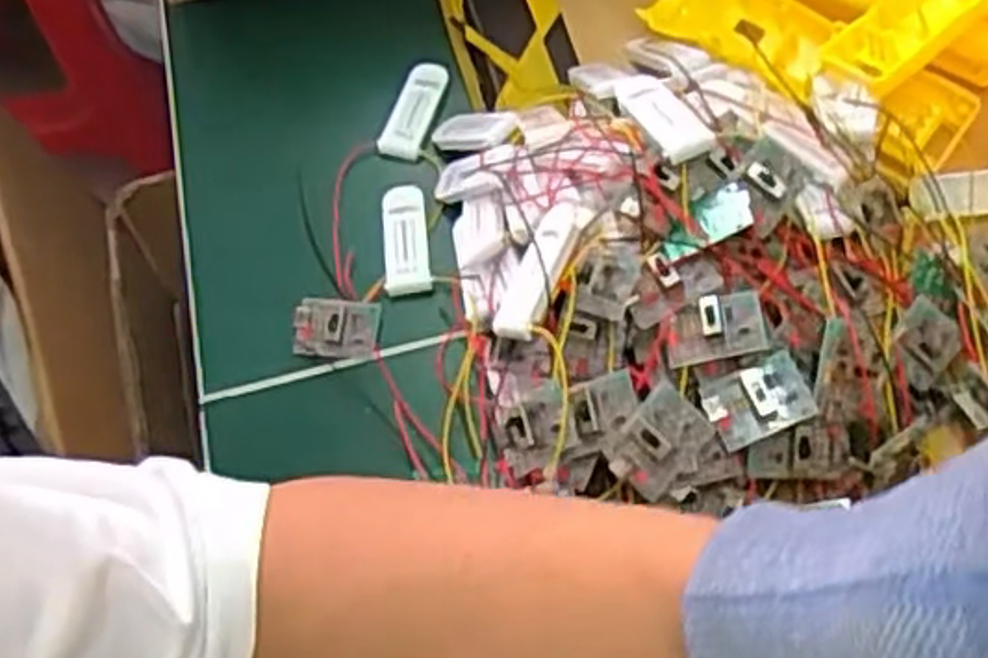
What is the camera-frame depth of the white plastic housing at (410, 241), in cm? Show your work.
Edges: (404, 184), (409, 296)
Actual size across the line of sight ≈ 5.3 cm
Size in pixels = √((409 - 404)² + (296 - 184)²) = 112 px
Focal length ≈ 1120 px
Distance from the camera = focal length · actual size / size in pixels = 1120 · 5.3 / 112 = 53.0 cm
